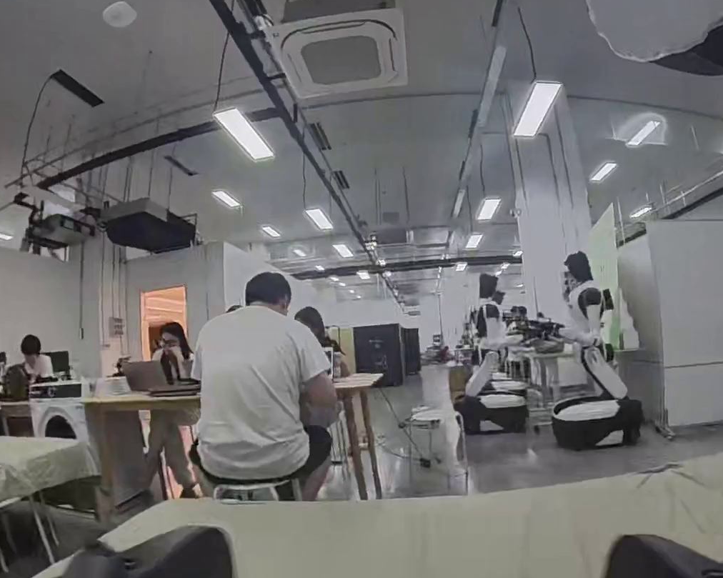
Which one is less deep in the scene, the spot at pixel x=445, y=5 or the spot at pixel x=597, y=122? the spot at pixel x=445, y=5
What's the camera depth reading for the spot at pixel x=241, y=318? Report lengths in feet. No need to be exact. 5 ft
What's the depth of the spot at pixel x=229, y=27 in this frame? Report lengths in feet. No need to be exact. 10 ft
